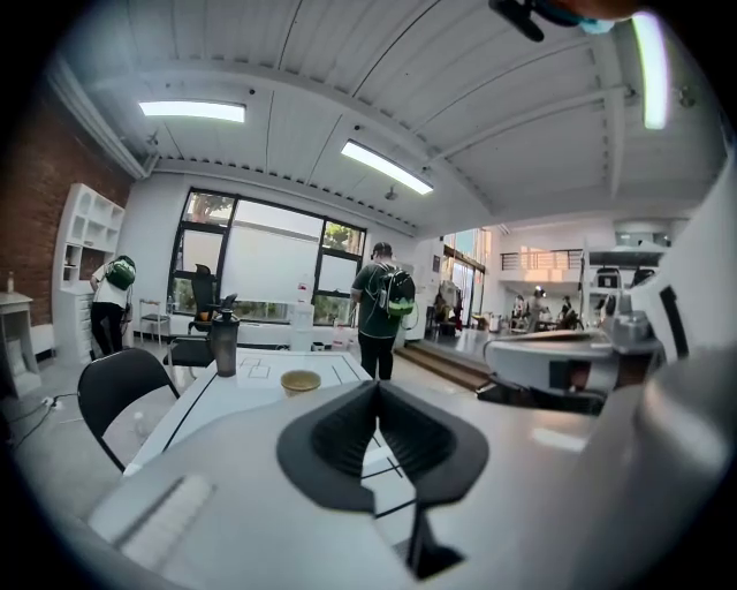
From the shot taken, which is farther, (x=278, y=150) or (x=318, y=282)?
(x=318, y=282)

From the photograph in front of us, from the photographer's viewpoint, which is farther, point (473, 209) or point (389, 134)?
point (473, 209)

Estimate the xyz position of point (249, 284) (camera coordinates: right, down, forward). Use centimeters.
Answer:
(-210.5, -16.9, 258.8)

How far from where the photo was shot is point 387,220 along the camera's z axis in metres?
3.550

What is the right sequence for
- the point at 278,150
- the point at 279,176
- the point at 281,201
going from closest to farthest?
the point at 278,150, the point at 279,176, the point at 281,201

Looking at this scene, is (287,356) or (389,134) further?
(389,134)

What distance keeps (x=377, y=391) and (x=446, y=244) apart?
521.8 cm

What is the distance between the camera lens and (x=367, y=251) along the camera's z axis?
11.535 feet

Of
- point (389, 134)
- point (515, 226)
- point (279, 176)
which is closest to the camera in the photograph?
point (389, 134)

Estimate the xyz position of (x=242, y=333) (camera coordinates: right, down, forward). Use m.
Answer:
(-2.043, 0.622, 2.307)

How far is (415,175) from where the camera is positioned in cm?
175.8

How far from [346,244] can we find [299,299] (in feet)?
5.025

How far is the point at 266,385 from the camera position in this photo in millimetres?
462

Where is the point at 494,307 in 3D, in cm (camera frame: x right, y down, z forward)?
(373.9, 40.6, 470.1)

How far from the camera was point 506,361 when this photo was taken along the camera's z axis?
0.363 feet

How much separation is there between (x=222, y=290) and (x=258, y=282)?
0.634m

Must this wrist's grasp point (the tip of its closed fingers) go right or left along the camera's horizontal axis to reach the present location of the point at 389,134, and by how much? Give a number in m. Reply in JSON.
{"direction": "right", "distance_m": 0.156}

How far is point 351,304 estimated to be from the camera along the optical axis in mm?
3650

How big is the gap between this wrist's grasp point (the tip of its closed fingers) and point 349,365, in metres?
0.692

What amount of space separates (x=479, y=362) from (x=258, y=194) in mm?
4695

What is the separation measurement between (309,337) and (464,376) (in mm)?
2423

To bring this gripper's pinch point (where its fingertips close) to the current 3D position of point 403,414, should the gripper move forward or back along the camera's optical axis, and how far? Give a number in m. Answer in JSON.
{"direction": "back", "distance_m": 0.032}

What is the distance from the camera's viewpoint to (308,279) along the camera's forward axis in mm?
2638

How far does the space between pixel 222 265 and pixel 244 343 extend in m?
1.351

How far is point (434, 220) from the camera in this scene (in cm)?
344.5

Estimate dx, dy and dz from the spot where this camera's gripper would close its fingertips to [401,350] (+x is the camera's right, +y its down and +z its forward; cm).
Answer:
(53.1, 103.3, 307.9)

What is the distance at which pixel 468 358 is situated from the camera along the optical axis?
2643 millimetres
